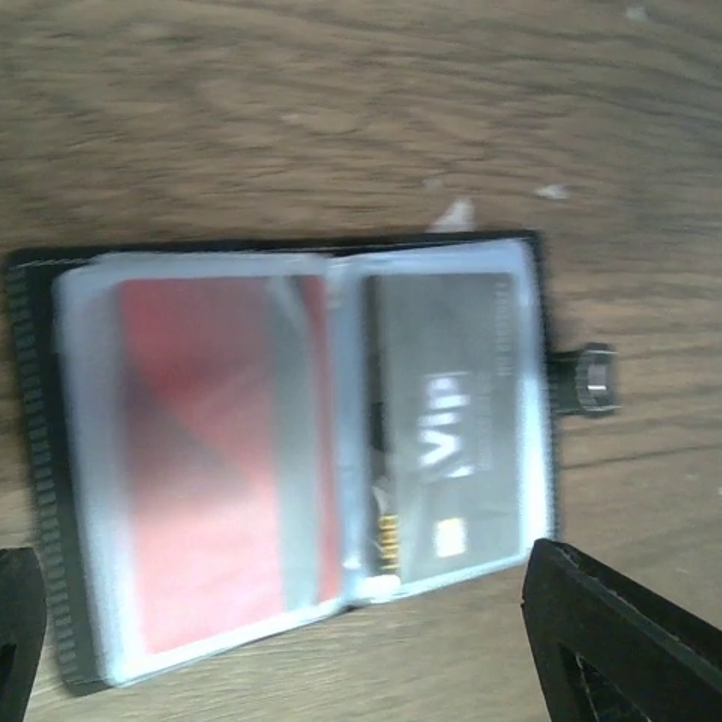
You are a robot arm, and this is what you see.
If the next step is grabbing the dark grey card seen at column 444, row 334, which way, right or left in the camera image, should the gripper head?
right

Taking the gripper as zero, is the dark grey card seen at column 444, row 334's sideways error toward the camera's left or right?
right

